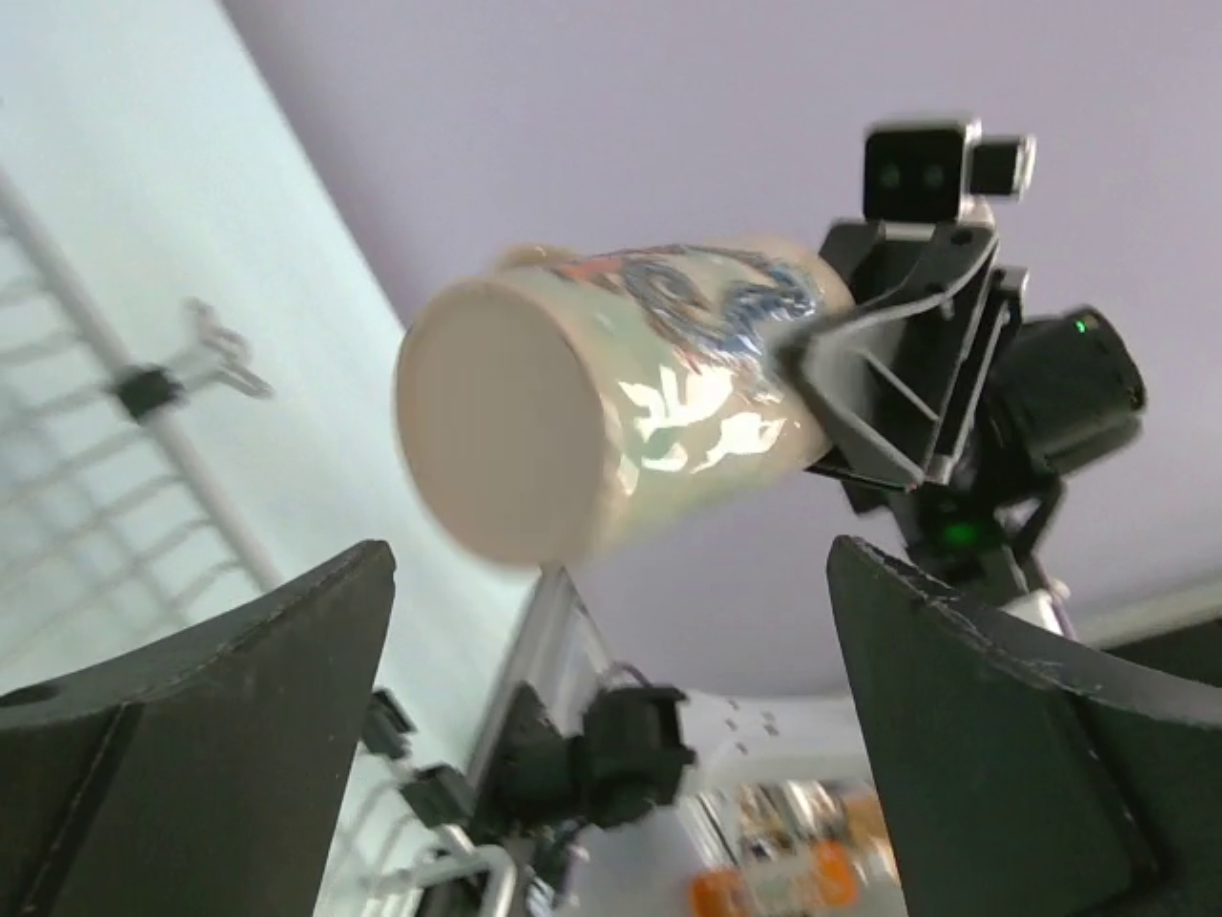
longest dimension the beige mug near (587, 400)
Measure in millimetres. 110mm
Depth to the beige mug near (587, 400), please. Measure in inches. 6.5in
